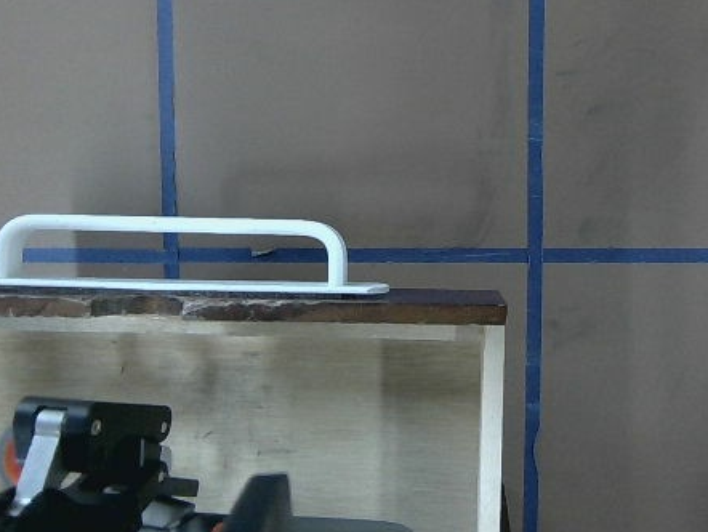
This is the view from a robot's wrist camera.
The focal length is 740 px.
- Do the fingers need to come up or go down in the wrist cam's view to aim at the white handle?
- Up
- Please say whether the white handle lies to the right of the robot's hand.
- No
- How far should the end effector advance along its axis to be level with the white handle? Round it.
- 20 centimeters
